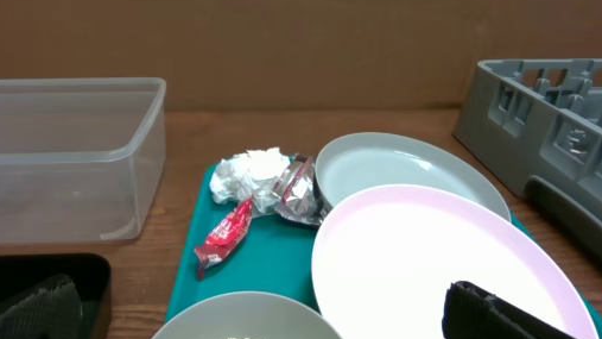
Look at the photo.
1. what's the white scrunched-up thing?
it looks like a crumpled paper napkin or tissue.
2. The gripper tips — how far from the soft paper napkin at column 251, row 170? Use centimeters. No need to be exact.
28
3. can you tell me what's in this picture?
a wooden table with some pale plates, a crumpled tissue and shiny wrappers on a teal surface, with a clear plastic bin on the left and a grey rack on the right.
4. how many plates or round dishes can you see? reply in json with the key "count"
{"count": 3}
